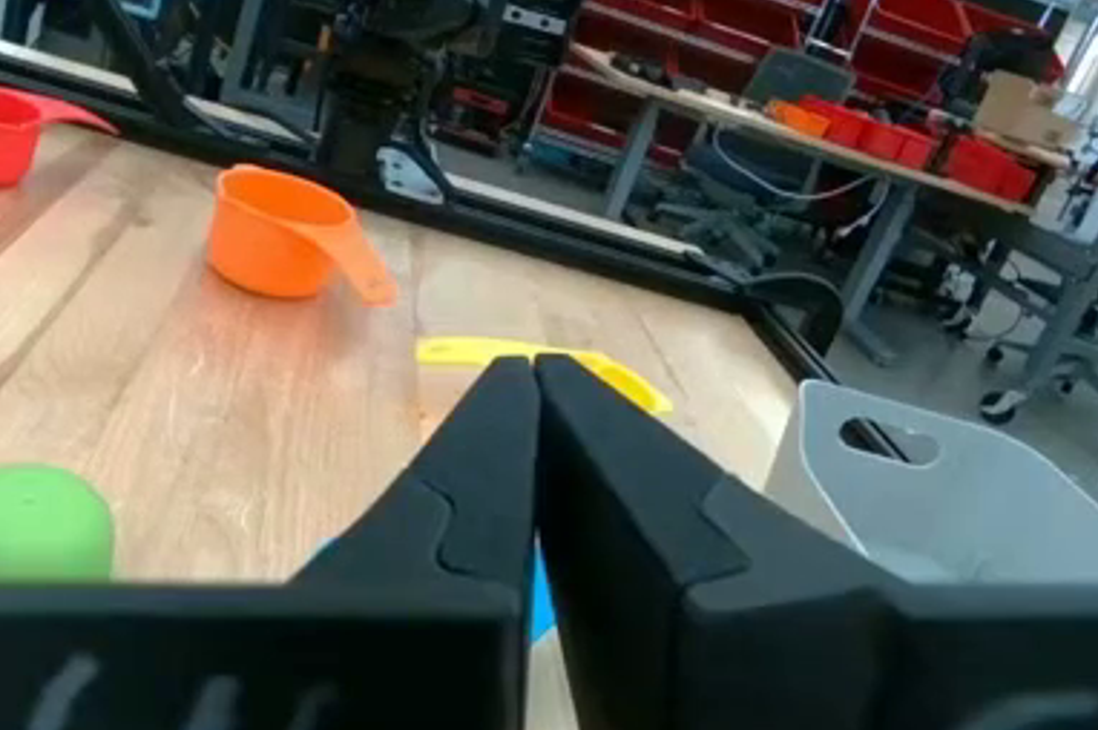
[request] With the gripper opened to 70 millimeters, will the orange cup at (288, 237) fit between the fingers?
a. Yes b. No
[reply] b.
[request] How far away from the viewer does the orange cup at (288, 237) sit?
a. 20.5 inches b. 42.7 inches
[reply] a.
